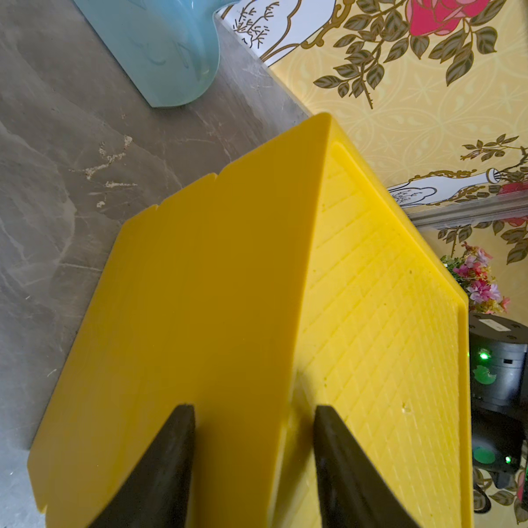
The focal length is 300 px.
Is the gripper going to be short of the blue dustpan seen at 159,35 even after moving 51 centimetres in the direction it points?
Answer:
no
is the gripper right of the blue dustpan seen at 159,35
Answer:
yes
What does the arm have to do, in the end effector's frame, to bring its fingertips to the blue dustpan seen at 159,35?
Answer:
left by 9.4 centimetres / up by 14.3 centimetres / forward by 31.9 centimetres
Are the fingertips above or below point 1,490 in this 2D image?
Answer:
above
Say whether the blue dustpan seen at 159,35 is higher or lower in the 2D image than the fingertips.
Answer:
higher
